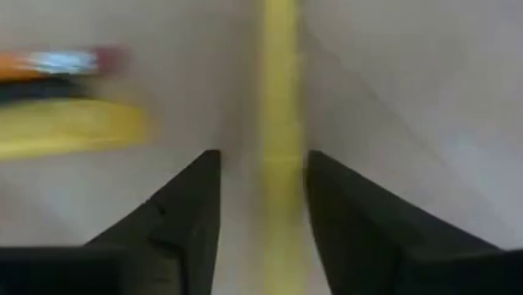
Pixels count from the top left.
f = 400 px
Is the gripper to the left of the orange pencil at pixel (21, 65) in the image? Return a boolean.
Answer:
False
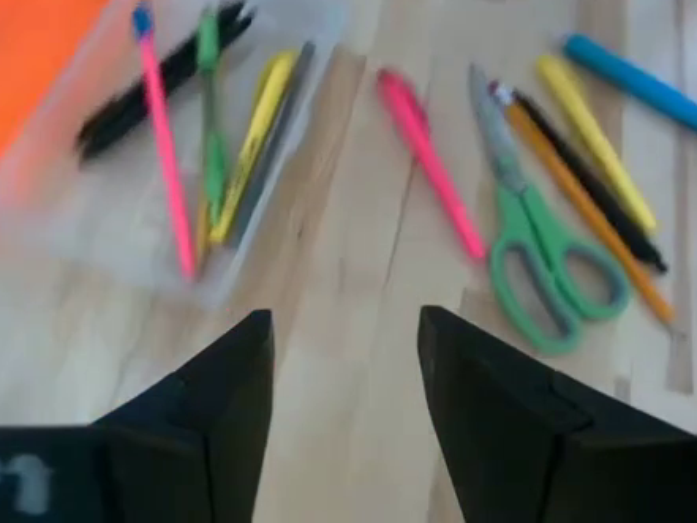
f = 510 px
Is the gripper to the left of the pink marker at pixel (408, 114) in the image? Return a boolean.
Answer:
True
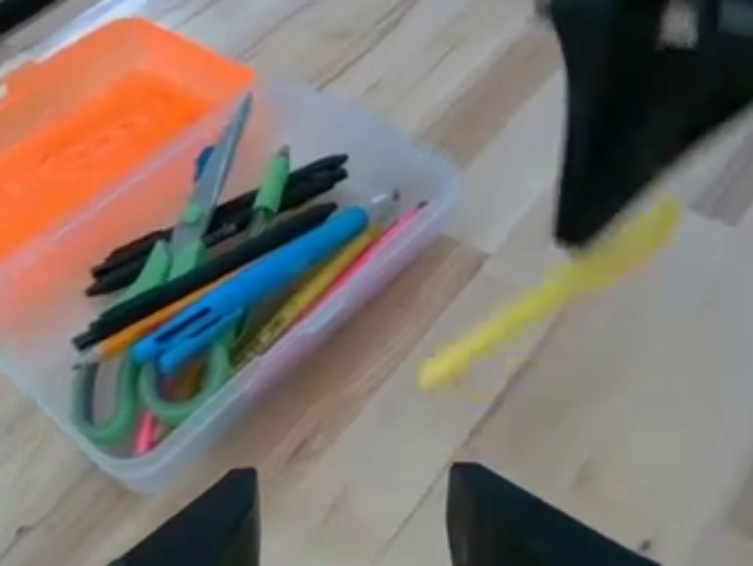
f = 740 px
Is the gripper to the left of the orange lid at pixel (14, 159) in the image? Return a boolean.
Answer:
False
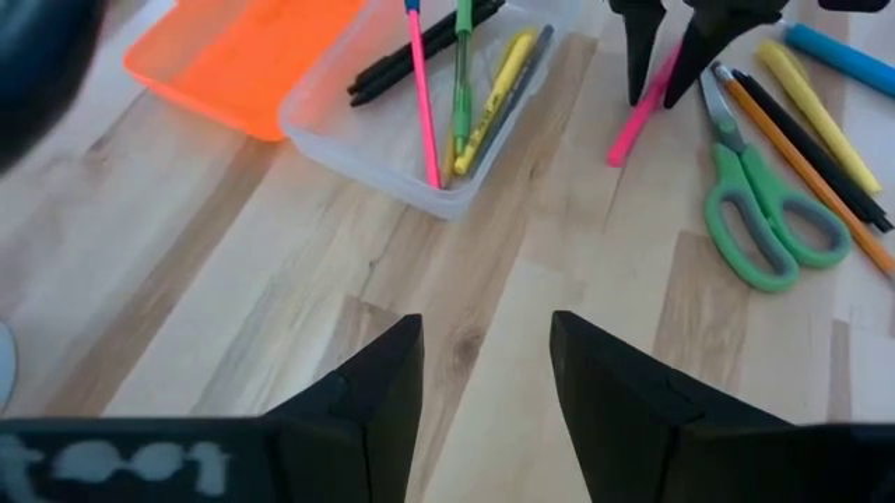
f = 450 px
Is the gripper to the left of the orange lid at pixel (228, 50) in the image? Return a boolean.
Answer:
False
